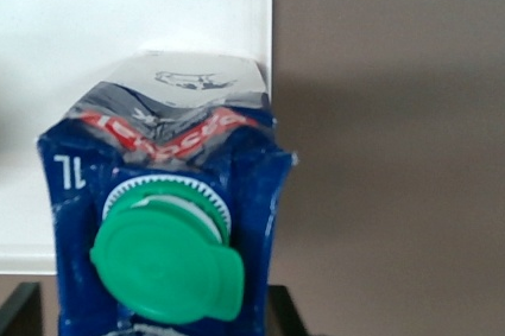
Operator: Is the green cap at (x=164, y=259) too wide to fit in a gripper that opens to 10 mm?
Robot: yes
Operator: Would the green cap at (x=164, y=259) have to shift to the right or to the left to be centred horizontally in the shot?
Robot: right
